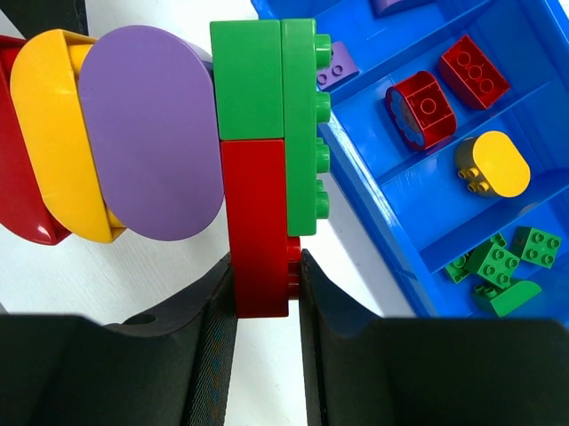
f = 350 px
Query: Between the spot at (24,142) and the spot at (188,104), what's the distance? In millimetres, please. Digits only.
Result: 52
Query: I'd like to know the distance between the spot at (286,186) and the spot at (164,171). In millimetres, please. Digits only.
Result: 38
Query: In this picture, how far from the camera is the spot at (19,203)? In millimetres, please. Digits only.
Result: 111
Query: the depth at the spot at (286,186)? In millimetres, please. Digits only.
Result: 110
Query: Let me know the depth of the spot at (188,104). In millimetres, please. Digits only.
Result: 101
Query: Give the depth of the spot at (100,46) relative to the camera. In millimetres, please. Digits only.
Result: 96
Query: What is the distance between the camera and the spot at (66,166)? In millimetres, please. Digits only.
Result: 106
